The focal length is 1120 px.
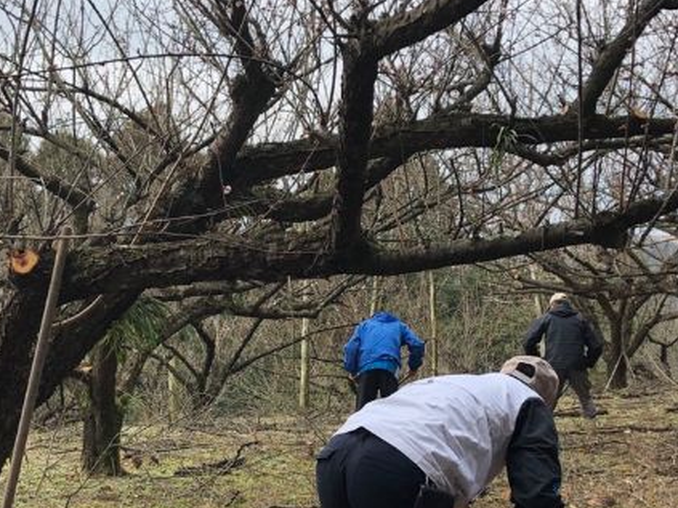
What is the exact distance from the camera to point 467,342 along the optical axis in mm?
21173

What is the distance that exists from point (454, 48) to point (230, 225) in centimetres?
141

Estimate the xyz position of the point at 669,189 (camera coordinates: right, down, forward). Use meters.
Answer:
(1.28, -0.24, 4.43)

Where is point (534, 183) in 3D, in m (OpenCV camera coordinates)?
(1.14, -0.40, 6.67)

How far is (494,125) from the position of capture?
495cm

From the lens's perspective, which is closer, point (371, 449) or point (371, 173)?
point (371, 449)

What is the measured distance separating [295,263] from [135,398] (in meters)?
13.3

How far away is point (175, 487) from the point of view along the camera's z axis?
9.53 meters

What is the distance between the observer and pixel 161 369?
19307 millimetres

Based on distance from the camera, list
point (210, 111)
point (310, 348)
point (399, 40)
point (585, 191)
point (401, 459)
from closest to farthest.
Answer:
point (401, 459) < point (399, 40) < point (210, 111) < point (585, 191) < point (310, 348)

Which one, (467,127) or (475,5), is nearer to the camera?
(475,5)

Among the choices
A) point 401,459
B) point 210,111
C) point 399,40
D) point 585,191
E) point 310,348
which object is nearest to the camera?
point 401,459

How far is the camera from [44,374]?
4239 millimetres

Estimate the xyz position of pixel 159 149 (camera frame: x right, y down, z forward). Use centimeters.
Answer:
(-81, -46, 516)

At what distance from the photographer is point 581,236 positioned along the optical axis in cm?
445

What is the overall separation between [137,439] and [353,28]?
9.09m

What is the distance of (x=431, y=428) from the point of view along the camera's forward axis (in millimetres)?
3270

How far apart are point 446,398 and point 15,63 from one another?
2.47m

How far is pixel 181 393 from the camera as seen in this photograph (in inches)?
740

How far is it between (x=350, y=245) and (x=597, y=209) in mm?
1688

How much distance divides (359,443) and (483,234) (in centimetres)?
228

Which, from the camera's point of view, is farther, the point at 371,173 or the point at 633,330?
the point at 633,330

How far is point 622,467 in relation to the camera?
32.7 feet
